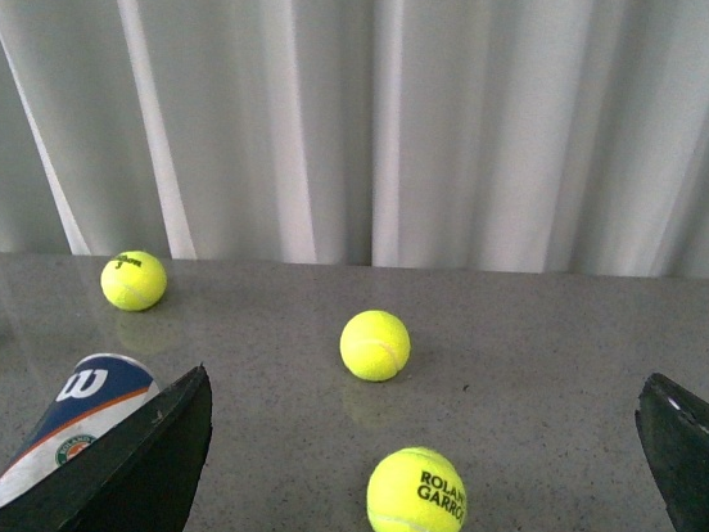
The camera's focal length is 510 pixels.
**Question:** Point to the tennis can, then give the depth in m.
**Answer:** (76, 419), 0.362 m

